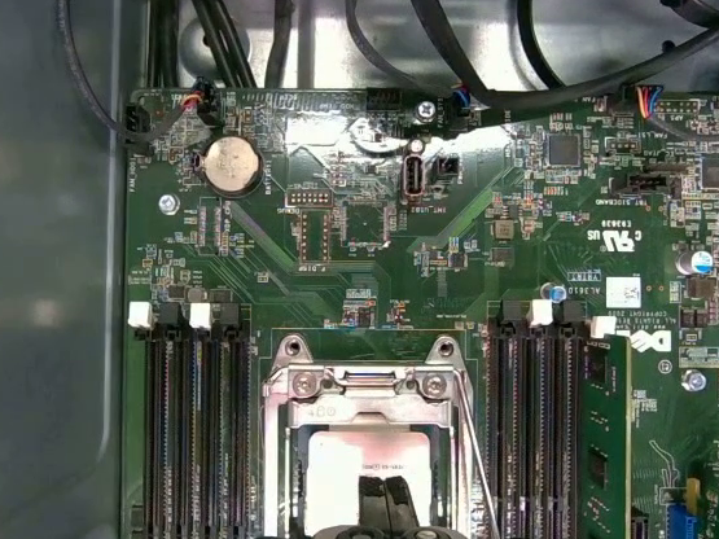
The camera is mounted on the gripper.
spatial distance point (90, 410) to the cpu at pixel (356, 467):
9.2 cm
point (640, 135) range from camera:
19.3 cm
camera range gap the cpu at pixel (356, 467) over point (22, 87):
4.2 cm
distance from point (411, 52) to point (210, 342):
13.7 cm
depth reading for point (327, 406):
17.9 cm
